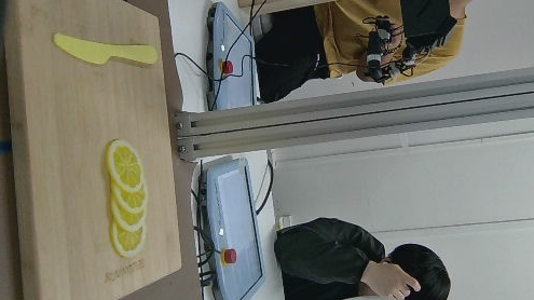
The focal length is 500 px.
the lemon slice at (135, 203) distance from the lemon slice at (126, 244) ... 4.3 centimetres.
